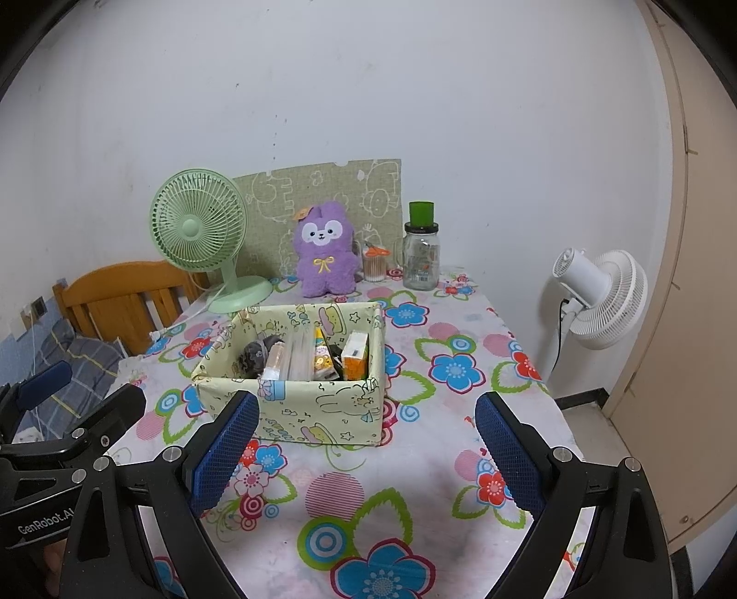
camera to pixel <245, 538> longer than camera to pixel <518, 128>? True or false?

False.

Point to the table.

<415, 489>

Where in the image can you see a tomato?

I can't answer that: there isn't a tomato in the photo.

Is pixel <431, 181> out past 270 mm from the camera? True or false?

True.

